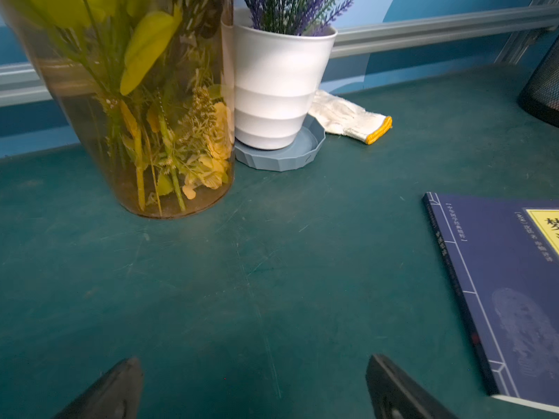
Between the point at (530, 302) and the point at (532, 250), how much farther out is the latter, in centimetres? Return JSON. -> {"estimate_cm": 3.2}
So how much further back is the point at (484, 106) than the point at (31, 285), then, in centimetres? Return JSON. -> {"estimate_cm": 25.2}
Which is closest to the camera between the point at (147, 143) and the point at (212, 145)? Return JSON. -> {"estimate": "point at (147, 143)"}
